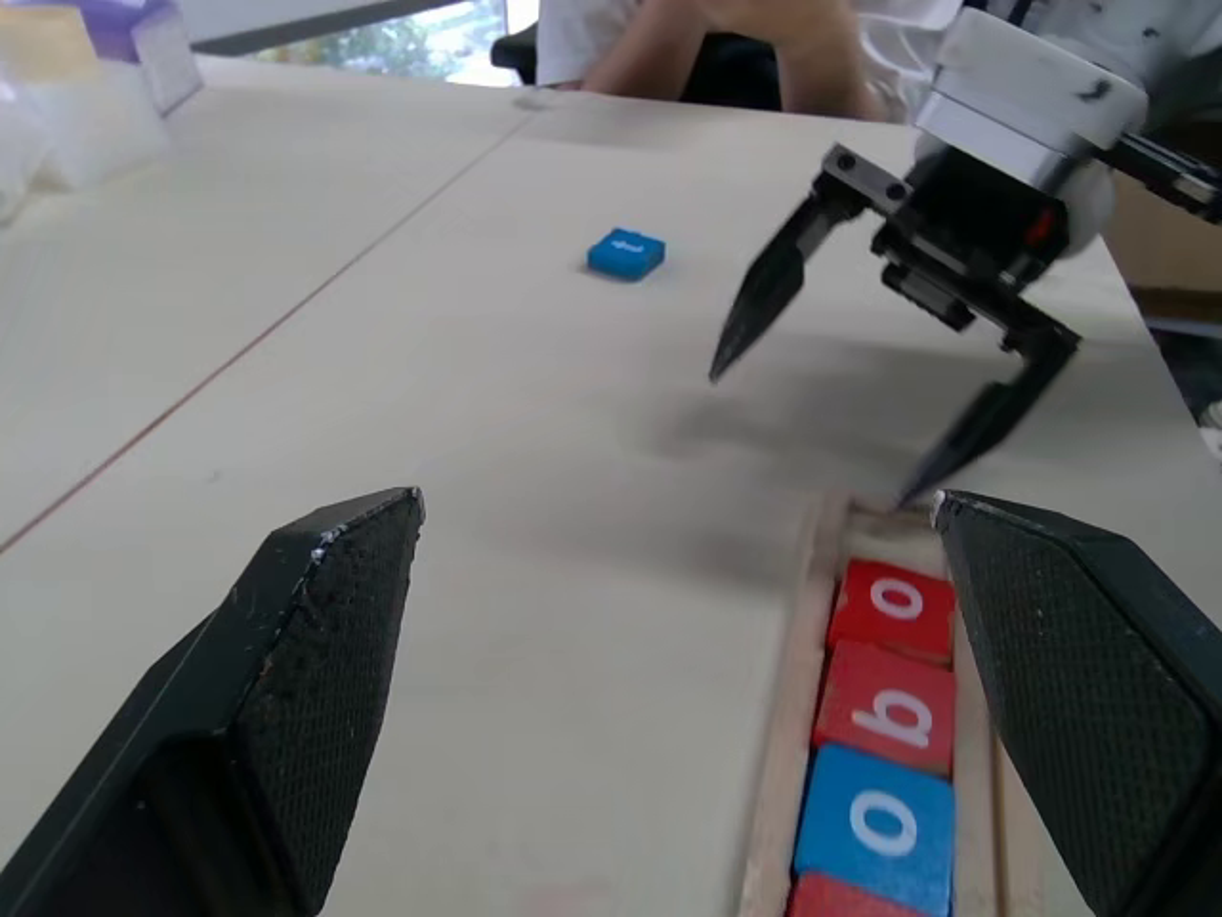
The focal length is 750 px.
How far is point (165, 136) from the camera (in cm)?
49.5
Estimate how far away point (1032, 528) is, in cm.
7.8
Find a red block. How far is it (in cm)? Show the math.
Pixel: (888, 705)
Edges: (825, 690), (953, 723)
Size in the image = √((953 - 825)² + (723 - 690)²) = 132 px
Actual size ≈ 3.1 cm
Depth = focal length × actual size / size in the image = 750 × 3.1 / 132 = 17.6 cm
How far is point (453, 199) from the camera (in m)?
0.45
